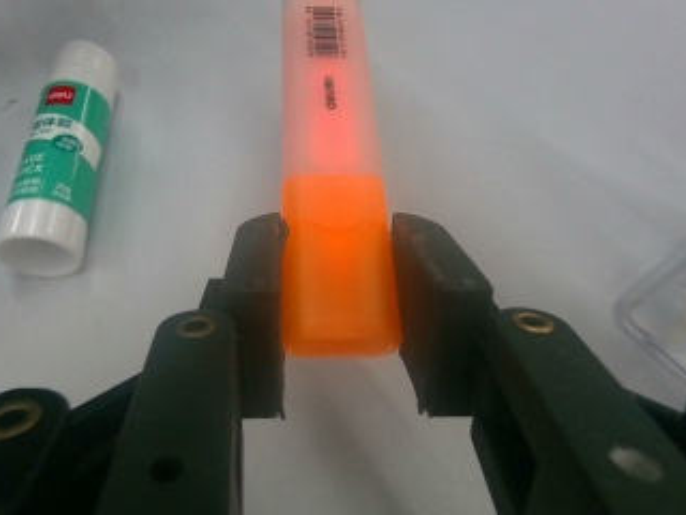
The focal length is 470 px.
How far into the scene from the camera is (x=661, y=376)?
5.50 inches

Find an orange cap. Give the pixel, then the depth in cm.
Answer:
(335, 194), 9.4 cm

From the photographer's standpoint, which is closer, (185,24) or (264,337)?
(264,337)

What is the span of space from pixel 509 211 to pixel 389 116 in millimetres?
63

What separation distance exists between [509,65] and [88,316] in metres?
0.20

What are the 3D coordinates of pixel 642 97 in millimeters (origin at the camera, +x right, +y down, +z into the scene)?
(124, -67, 204)

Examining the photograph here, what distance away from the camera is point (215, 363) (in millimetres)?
63

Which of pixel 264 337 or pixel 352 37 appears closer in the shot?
pixel 264 337

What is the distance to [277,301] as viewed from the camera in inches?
3.01

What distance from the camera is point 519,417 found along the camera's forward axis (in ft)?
0.21

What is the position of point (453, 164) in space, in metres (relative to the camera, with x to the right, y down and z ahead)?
(0.042, -0.036, 0.182)

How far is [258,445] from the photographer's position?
0.411ft

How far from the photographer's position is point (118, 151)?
0.18m

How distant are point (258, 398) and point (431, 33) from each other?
0.671ft

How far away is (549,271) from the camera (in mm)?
158

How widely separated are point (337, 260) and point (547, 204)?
11.3 centimetres

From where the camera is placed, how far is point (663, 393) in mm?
137

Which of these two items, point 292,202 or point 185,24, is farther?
point 185,24
